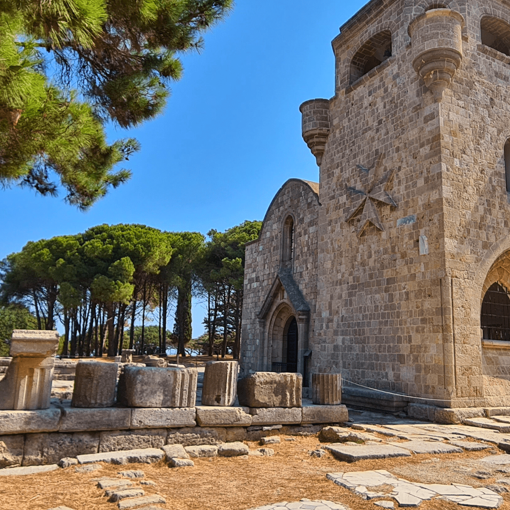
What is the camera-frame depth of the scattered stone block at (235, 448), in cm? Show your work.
Edges: (218, 451), (248, 447)
True size parallel to the image plane ≈ 39.4 cm
Apparent size = √((248 - 218)² + (451 - 447)²) = 30 px
Focal length ≈ 500 px
Depth = focal length × true size / apparent size = 500 × 39.4 / 30 = 656.7 cm
